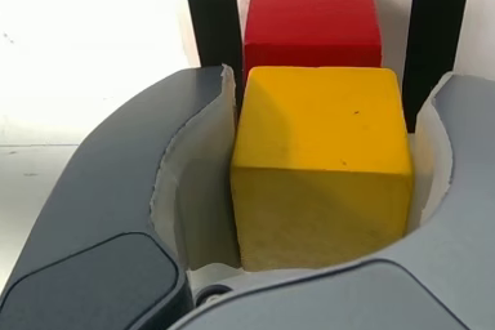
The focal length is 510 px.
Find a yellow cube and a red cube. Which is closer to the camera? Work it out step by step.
Yellow cube: pixel (321, 161), depth: about 10.4 cm
Red cube: pixel (312, 23), depth: about 15.0 cm
Compare the depths: 10.4 < 15.0
Closer: yellow cube
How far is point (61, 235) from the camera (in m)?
0.076
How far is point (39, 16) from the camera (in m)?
0.194
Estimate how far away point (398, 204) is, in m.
0.104
